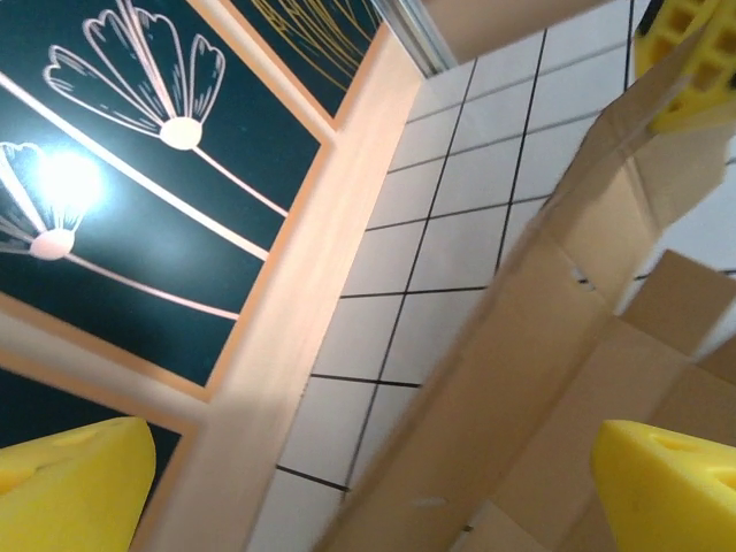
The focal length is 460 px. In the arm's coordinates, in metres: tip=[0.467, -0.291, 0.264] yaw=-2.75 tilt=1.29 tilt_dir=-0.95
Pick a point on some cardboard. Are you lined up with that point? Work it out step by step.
Cardboard: pixel (543, 365)
Going straight down, the gripper lands: below the image
Error right in the image ≈ -0.004 m
Error up in the image ≈ 0.106 m
Image right, in the arm's axes = (cos(yaw), sin(yaw)) = (cos(-2.75), sin(-2.75)) = (-0.924, -0.382)
Image up, in the arm's axes = (-sin(yaw), cos(yaw)) = (0.382, -0.924)
Move = error right * image right + error up * image up = -0.004 * (-0.924, -0.382) + 0.106 * (0.382, -0.924) = (0.044, -0.096) m
New position = tip + move = (0.467, -0.291) + (0.044, -0.096) = (0.511, -0.387) m
Distance to move = sqrt(0.044^2 + (-0.096)^2) = 0.106 m
Lined up (within 0.02 m)? 0.106 >= 0.02, so no
